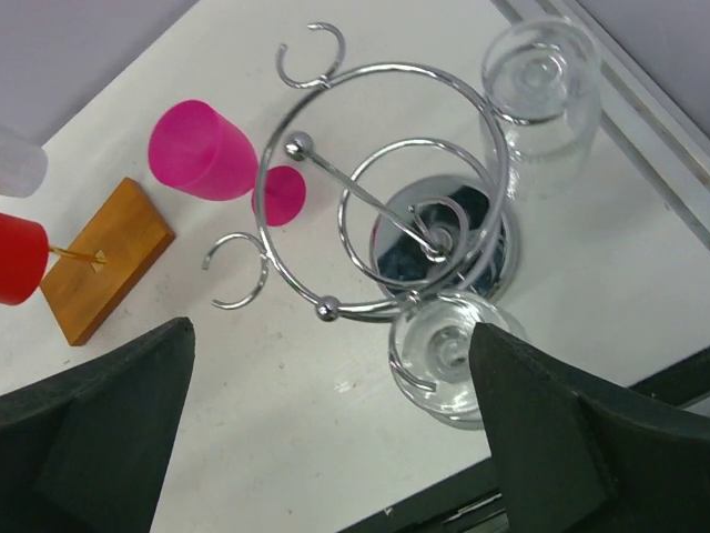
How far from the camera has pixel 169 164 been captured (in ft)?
1.468

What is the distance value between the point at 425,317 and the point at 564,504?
13.8 centimetres

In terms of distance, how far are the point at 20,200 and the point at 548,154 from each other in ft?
2.654

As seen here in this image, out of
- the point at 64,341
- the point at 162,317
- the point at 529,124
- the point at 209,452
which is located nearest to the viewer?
the point at 529,124

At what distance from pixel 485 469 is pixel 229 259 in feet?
1.195

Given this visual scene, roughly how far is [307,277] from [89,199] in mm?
389

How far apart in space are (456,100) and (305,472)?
16.62 inches

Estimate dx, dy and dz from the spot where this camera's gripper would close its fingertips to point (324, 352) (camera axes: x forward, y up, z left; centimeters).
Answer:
(36.9, -7.4, 2.5)

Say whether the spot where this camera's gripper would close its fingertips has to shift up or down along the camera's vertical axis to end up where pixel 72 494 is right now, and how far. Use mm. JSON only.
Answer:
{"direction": "down", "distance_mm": 20}

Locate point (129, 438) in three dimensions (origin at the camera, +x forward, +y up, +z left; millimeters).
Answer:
(99, -36, 47)

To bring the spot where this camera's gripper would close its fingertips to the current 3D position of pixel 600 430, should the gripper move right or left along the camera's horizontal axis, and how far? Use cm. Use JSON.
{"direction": "right", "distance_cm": 4.6}

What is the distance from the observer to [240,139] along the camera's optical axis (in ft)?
1.451

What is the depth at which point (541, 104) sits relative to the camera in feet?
0.789

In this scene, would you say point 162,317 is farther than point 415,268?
Yes

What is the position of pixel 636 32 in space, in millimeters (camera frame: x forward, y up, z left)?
(470, 226, -272)

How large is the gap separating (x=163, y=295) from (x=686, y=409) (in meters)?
0.566

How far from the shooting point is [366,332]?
1.657 ft

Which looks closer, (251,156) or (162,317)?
(251,156)

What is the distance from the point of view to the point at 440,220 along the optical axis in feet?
1.554

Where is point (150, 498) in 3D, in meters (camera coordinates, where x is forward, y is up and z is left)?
(0.111, -0.054, 0.048)

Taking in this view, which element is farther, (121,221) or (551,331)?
(121,221)

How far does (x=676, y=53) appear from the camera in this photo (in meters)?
0.439

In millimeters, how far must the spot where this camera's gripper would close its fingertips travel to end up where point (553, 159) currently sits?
205

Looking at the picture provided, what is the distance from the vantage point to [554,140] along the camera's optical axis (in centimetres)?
26.6

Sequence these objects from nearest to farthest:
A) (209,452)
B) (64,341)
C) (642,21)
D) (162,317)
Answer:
(642,21)
(209,452)
(162,317)
(64,341)

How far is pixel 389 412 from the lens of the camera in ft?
1.580

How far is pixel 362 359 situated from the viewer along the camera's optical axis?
1.645 ft
